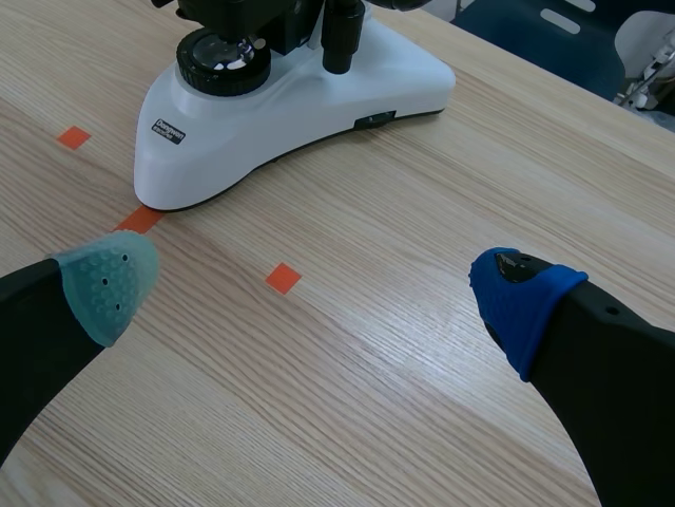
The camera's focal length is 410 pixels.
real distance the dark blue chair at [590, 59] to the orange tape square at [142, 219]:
108.8 centimetres
